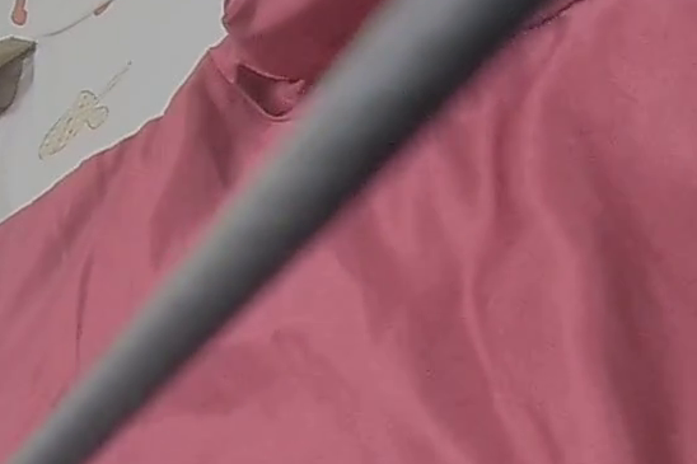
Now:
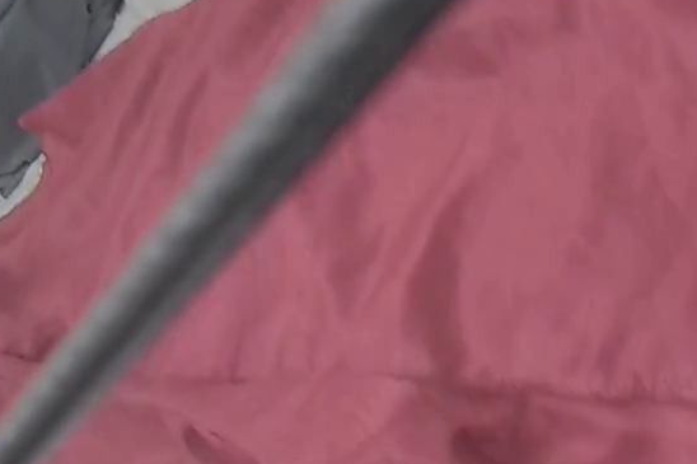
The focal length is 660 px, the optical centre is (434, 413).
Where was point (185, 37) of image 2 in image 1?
out of view
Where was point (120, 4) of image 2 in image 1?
out of view
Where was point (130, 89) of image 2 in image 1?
out of view
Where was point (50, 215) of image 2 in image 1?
out of view
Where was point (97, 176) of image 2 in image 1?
out of view
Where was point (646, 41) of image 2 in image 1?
[357, 407]
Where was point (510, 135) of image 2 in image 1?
out of view
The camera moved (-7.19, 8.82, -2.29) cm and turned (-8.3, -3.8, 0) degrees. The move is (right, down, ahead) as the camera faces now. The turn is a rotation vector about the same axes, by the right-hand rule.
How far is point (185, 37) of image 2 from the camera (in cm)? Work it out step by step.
In image 1: out of view, so can't triangulate
Depth ≈ 31.7 cm
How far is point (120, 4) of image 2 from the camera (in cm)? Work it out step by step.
In image 1: out of view, so can't triangulate
Depth ≈ 46.8 cm
